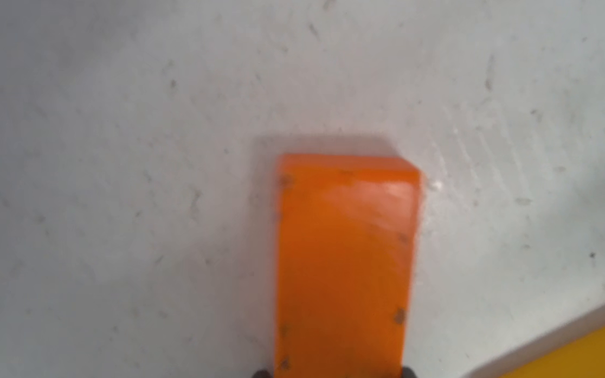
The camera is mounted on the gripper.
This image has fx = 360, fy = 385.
How far into the scene is point (95,230), counting from the camera (cm)? Maybe 8.0 cm.
Please tell me the depth of the flat orange rectangular block at (347,264) as seen from the camera. [cm] 7.3 cm.
What is the depth value of point (502,70) (cm)? It's 7.5 cm away.
From the camera, how far is point (430,240) (cm)? 8.7 cm from the camera.
Estimate how far from the lens point (572,372) is. [cm] Roughly 9.4 cm from the viewpoint.
How far is it from the flat orange rectangular block at (347,264) over to point (231,292) (cm)? roughly 3.1 cm
